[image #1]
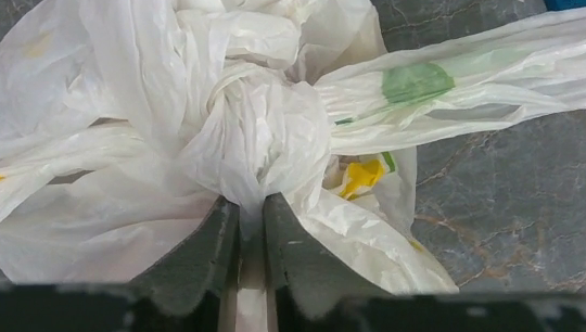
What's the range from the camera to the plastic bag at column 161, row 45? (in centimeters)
~12.8 cm
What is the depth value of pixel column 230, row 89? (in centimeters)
~13.2 cm
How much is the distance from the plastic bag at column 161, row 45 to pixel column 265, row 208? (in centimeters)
~5.4 cm
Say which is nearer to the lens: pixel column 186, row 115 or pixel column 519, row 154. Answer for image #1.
pixel column 186, row 115
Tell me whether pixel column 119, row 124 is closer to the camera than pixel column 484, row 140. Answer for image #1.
yes
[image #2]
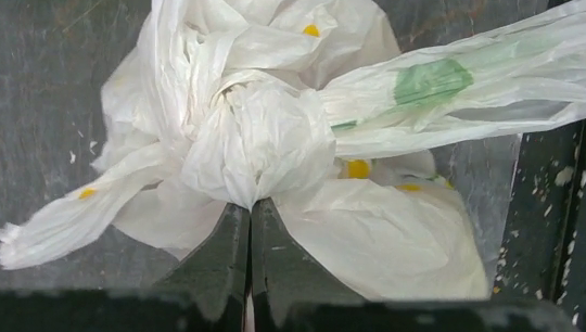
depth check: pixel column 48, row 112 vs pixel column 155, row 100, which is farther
pixel column 48, row 112
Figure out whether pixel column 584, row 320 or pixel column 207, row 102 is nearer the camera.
pixel column 207, row 102
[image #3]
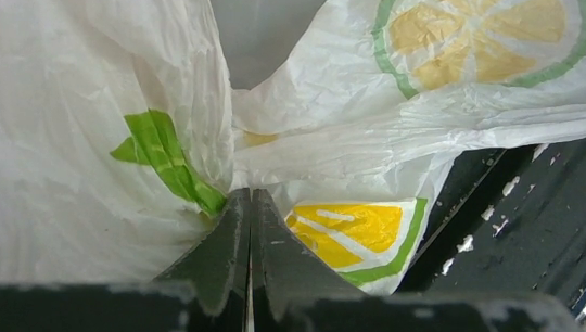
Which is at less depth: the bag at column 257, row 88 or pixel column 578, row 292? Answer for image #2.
the bag at column 257, row 88
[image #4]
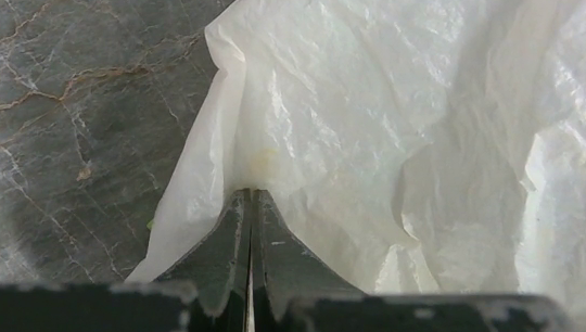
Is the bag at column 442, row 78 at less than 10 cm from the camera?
no
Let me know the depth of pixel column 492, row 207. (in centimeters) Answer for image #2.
~30.7 cm
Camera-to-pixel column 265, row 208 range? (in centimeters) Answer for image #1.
~13.0 cm
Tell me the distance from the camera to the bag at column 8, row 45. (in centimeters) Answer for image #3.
~14.1 cm
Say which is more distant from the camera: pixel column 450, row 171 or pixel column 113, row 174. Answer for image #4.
pixel column 450, row 171
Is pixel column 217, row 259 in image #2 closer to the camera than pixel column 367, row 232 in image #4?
yes
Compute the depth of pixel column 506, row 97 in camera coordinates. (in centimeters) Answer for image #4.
~19.3 cm
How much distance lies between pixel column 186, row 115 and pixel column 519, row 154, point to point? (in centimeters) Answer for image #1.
~22.1 cm
